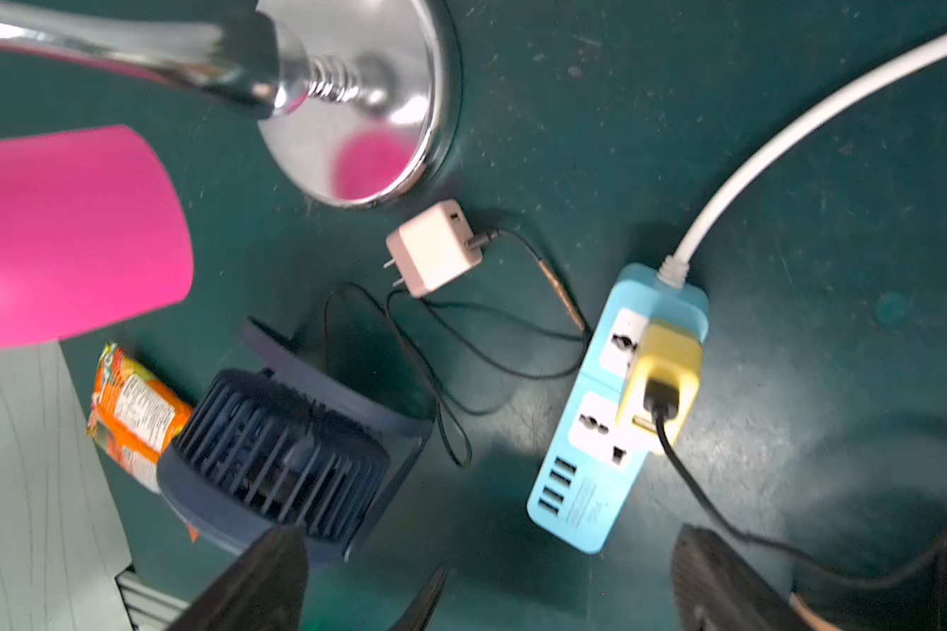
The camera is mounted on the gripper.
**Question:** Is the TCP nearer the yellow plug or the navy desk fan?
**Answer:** yellow plug

